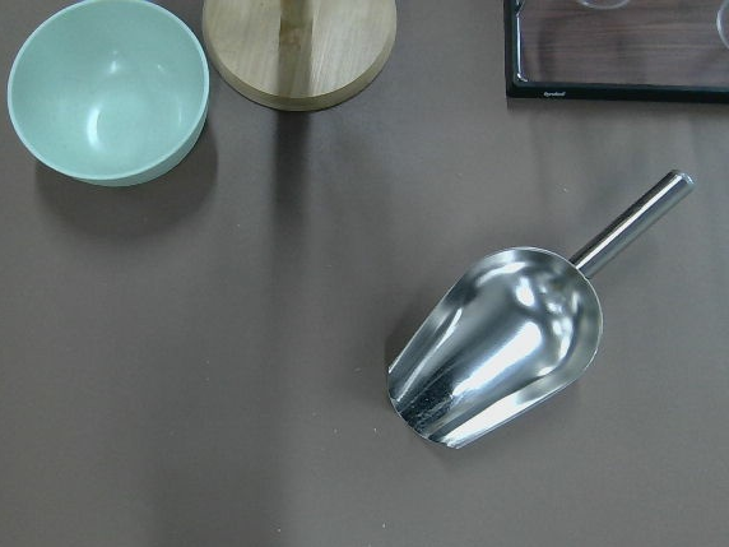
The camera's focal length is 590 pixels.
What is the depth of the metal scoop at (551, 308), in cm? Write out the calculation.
Actual size ≈ 8.9 cm
Edge pixels: (516, 249), (587, 367)
Size in pixels = √((587 - 516)² + (367 - 249)²) = 138 px
Distance from the camera = focal length × actual size / size in pixels = 590 × 8.9 / 138 = 38.1 cm
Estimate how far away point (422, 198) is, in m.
0.44
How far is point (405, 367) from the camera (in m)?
0.40
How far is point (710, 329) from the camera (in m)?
0.42
